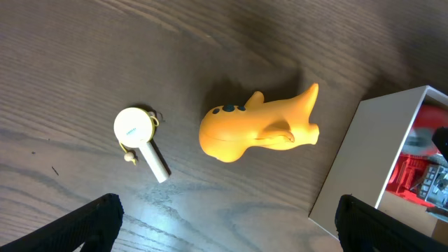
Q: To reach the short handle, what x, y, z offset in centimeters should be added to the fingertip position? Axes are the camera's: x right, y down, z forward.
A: [-9.7, -0.5, 19.0]
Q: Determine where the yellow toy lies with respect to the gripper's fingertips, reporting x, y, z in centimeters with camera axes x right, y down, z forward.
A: [4.9, -3.4, 15.3]
